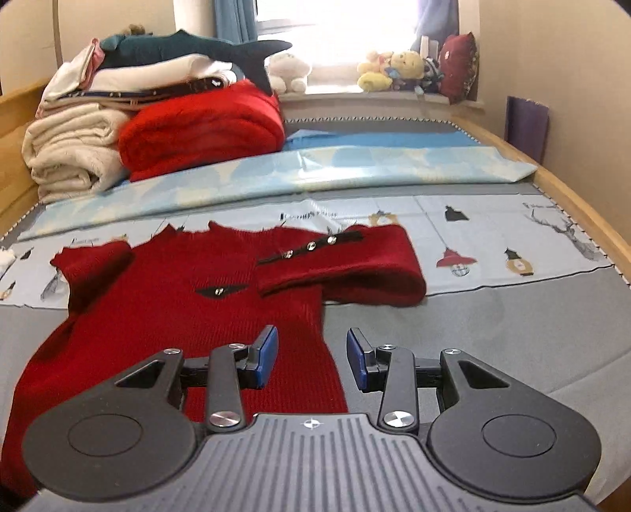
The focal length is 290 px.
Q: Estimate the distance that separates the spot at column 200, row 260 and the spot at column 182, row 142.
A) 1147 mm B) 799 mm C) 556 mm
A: C
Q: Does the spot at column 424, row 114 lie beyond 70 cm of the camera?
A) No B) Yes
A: B
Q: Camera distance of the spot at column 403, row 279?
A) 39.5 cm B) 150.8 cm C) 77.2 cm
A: A
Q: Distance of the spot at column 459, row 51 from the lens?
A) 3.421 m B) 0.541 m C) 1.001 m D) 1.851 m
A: C
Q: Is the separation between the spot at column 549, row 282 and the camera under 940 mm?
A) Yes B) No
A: A
